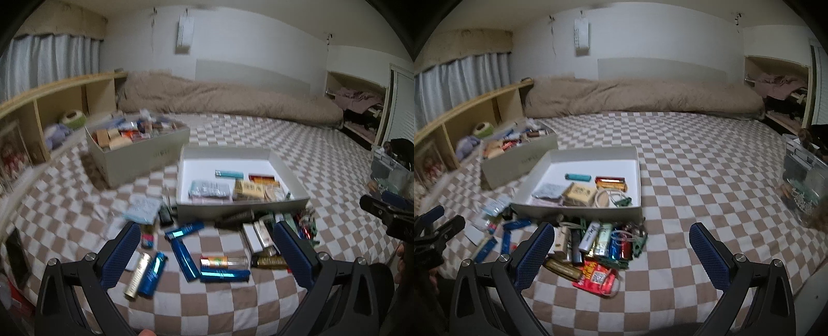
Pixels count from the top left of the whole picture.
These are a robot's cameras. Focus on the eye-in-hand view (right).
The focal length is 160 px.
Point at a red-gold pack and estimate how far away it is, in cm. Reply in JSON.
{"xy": [611, 182], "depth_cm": 41.9}
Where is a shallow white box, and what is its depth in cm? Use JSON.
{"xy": [595, 153], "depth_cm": 52.8}
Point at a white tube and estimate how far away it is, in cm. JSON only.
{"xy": [590, 237], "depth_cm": 28.0}
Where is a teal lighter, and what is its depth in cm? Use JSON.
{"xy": [578, 176], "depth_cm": 44.9}
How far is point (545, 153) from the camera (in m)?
0.535
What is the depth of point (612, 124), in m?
0.823
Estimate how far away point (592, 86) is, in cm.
101.1
